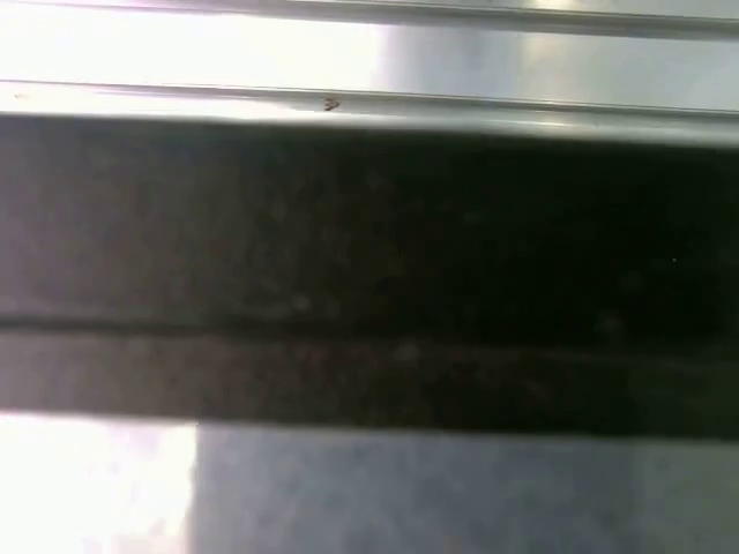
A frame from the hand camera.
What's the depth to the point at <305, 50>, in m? That's 0.197 metres.
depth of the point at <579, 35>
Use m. Approximately 0.195 metres.
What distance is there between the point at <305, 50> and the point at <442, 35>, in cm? My estimate is 5.9 centimetres.
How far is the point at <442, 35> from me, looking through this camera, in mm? It's about 195 millimetres away.
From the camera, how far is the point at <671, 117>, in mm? Roughly 194 millimetres.
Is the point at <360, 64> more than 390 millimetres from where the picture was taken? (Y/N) N
